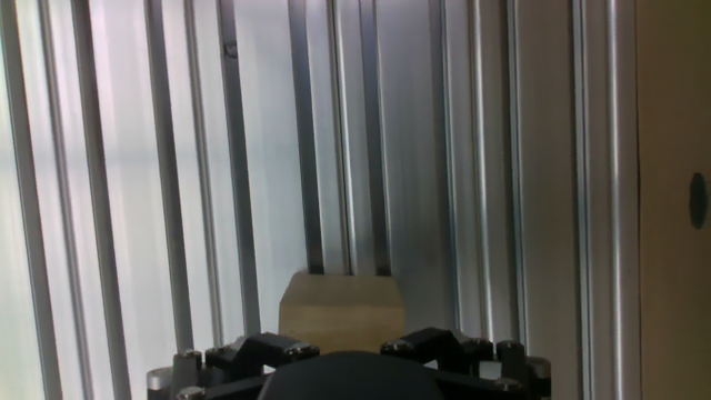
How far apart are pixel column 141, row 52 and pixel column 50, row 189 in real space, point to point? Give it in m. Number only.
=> 0.095
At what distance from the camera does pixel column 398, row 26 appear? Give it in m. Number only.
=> 0.293
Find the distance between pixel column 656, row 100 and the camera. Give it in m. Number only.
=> 0.299
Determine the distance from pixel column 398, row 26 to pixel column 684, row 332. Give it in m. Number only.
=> 0.253
